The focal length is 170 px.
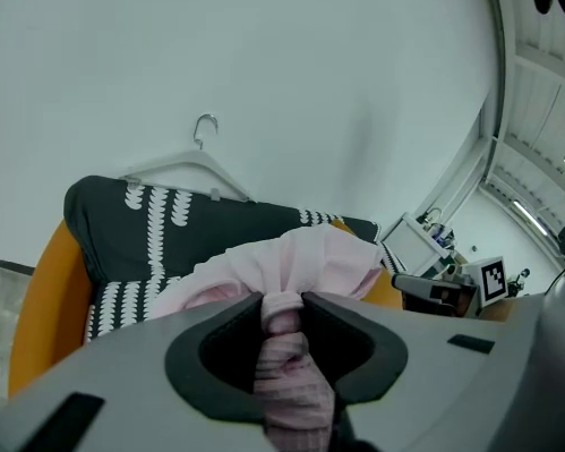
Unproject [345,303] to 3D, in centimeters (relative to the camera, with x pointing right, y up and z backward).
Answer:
(3.7, -4.6, -9.4)

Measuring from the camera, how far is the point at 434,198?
5.211 feet

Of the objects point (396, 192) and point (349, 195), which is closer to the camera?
point (349, 195)

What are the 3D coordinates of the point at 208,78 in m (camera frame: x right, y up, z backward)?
(-0.170, 0.335, -0.292)

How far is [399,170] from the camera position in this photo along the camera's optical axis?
871 millimetres

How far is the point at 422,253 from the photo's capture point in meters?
1.236

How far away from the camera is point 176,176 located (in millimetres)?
413

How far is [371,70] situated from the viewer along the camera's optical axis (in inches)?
15.86

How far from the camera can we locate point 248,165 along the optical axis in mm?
495

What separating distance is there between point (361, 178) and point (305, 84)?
1.742 ft

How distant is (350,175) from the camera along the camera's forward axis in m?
0.717

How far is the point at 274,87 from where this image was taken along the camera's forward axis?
0.363 m

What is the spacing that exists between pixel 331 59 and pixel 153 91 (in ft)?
1.546

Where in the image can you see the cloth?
[296,266]

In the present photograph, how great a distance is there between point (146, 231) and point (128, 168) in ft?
0.586

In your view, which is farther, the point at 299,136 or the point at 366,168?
the point at 366,168

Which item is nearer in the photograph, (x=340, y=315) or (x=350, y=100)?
(x=340, y=315)

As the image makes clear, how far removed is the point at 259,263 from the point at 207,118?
1.345 ft
